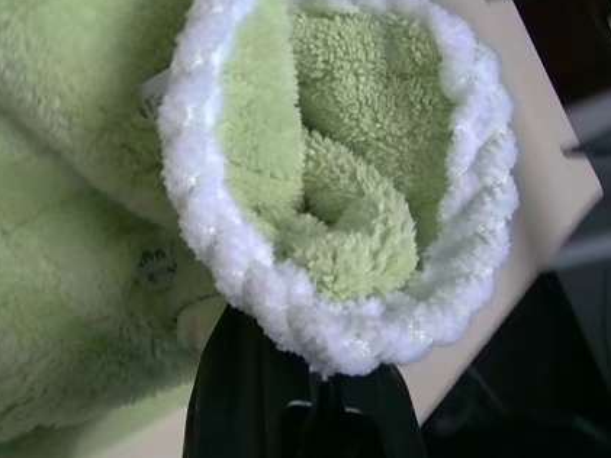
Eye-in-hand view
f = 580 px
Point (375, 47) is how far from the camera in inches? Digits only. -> 6.7
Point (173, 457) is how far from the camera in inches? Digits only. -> 8.4
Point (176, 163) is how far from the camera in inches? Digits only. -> 5.2
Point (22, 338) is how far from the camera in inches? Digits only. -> 6.6
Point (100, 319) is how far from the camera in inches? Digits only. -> 6.8
